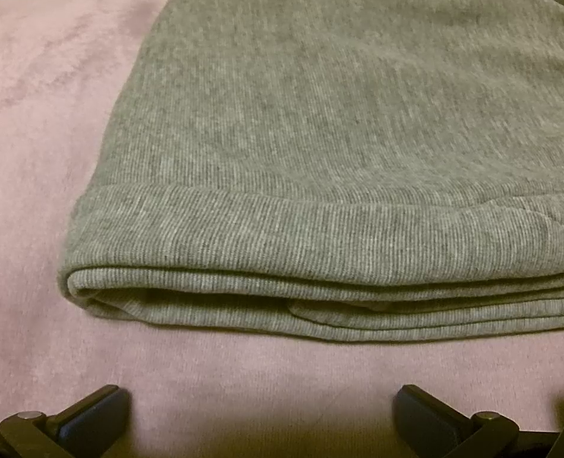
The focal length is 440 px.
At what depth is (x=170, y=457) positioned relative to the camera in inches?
5.53

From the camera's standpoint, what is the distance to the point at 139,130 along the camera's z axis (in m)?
0.183

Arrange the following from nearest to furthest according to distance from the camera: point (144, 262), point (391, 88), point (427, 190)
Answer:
point (144, 262)
point (427, 190)
point (391, 88)

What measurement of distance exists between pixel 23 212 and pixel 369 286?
173 mm

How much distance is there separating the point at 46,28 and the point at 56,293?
289 millimetres

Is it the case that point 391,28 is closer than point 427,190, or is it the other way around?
point 427,190

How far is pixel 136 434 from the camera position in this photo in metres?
0.144

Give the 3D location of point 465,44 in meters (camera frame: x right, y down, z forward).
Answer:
(0.115, -0.121, 0.252)

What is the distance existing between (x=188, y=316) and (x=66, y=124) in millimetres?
159

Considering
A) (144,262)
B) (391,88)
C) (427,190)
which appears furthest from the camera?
(391,88)

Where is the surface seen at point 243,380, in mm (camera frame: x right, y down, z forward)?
(-14, 56, 161)

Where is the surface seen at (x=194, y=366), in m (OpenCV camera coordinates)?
(-0.033, 0.052, 0.163)

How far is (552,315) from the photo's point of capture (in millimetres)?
171

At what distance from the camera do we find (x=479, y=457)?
0.235 feet

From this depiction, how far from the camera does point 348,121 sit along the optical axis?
20.2cm

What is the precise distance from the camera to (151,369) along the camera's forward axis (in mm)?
160

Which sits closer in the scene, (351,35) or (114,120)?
(114,120)

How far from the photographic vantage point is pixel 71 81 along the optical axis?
0.905ft

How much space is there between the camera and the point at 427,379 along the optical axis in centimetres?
16.7

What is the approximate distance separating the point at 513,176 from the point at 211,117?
136 millimetres

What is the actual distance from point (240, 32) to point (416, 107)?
0.104 meters

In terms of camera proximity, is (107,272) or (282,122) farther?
(282,122)

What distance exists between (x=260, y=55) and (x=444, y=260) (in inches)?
5.68
